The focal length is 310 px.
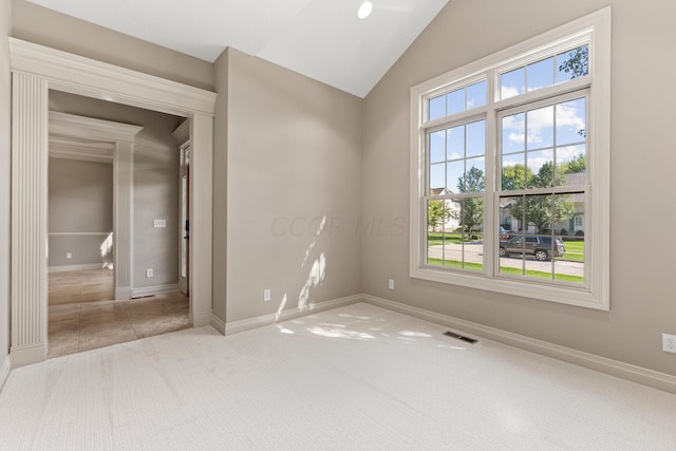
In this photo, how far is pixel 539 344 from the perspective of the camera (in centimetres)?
276

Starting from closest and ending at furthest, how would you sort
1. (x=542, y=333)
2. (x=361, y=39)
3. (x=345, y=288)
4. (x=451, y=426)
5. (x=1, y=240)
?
(x=451, y=426)
(x=1, y=240)
(x=542, y=333)
(x=361, y=39)
(x=345, y=288)

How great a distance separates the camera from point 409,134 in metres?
3.84

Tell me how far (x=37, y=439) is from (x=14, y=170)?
198cm

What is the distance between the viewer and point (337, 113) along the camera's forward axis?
4188mm

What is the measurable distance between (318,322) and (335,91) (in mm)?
2953

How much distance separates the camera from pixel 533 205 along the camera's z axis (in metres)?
2.95

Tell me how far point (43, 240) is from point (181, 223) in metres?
2.49

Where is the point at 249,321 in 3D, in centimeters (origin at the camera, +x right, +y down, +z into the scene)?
(-95, 103, 337)

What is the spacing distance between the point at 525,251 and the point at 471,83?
6.04 feet

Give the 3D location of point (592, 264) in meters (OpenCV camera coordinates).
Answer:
(2.03, 0.31, 2.51)

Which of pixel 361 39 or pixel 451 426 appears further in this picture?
pixel 361 39

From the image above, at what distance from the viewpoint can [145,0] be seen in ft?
8.66

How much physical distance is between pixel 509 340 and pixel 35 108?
4548 millimetres

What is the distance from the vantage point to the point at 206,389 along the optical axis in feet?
7.11

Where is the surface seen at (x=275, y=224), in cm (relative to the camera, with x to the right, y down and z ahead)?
(-72, -1, 358)

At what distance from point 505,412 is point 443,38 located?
142 inches

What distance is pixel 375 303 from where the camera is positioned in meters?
4.28

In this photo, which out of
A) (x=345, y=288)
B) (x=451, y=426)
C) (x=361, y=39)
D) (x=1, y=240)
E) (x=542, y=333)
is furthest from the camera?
(x=345, y=288)

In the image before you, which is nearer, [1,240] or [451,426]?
[451,426]

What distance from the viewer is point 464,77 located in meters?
3.32

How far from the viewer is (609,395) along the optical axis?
2127 millimetres

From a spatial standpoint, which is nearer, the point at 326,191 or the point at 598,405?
the point at 598,405
